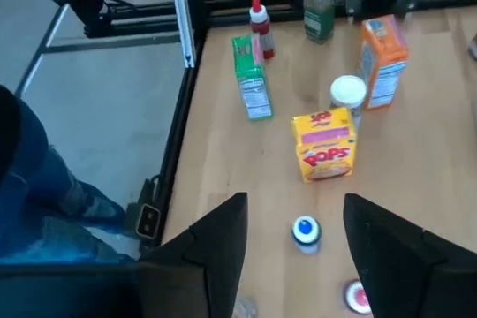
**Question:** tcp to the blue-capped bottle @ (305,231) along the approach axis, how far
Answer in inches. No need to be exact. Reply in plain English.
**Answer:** Projected onto the approach axis, the distance from the fingertips to the blue-capped bottle @ (305,231) comes to 6in.

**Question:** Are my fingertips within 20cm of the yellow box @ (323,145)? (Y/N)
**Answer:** N.

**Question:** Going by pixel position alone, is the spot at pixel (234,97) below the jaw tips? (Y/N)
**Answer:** N.

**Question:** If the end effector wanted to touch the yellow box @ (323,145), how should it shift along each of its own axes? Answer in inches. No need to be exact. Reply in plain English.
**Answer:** The fingertips will meet the yellow box @ (323,145) after a gripper-frame move of 2in to the right, 2in down and 9in forward.

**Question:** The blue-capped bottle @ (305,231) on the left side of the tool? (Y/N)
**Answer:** N.

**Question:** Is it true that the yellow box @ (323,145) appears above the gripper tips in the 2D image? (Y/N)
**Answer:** Y.

